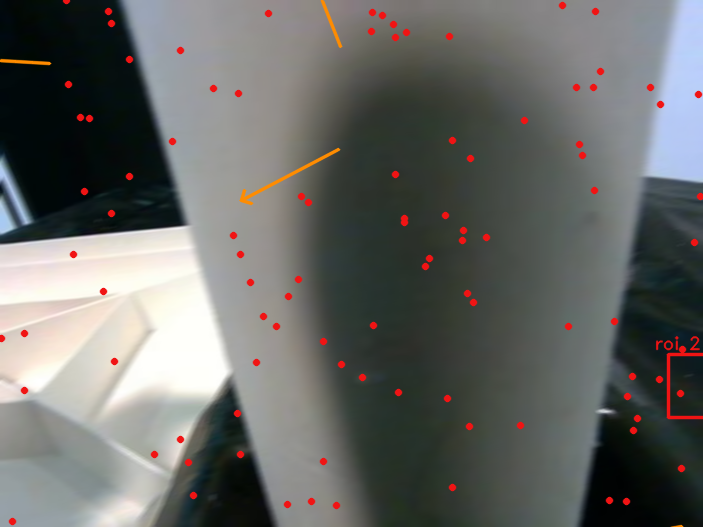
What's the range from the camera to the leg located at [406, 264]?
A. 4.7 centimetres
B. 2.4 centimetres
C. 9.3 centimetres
A
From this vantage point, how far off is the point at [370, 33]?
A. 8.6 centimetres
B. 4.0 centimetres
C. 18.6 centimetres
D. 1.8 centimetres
B
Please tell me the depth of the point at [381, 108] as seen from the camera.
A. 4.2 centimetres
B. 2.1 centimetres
A
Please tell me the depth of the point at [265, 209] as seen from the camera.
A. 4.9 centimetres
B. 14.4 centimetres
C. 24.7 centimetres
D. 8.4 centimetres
A
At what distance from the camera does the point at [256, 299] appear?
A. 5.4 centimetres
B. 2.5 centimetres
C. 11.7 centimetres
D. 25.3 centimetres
A
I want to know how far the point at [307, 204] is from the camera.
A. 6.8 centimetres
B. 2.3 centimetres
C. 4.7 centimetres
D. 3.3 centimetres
C
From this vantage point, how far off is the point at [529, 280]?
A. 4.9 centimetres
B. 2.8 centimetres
A
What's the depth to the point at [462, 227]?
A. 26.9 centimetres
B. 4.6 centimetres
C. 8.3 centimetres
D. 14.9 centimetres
B
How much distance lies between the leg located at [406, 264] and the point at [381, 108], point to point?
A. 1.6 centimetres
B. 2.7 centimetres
A
